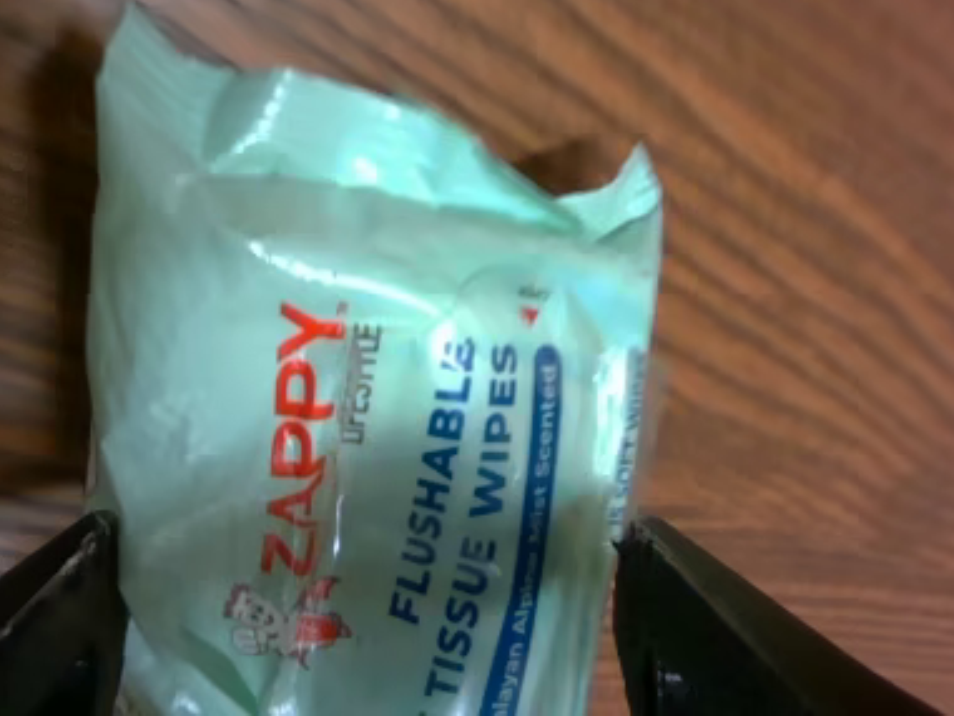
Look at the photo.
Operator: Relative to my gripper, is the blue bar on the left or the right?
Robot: right
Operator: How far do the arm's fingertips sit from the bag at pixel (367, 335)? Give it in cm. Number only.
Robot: 3.0
